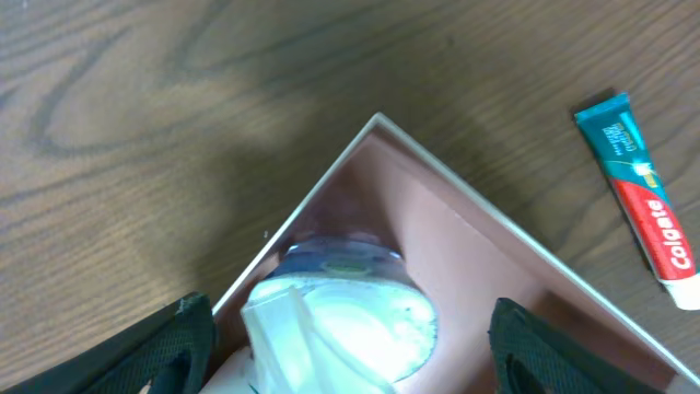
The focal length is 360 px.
[request] How far left or right, up or down, and forward or back must the fingertips move to reach the toothpaste tube?
[1] right by 17.0 centimetres, then up by 2.0 centimetres, then forward by 16.0 centimetres
[2] left by 17.0 centimetres, then up by 2.0 centimetres, then forward by 16.0 centimetres
[reply] 1
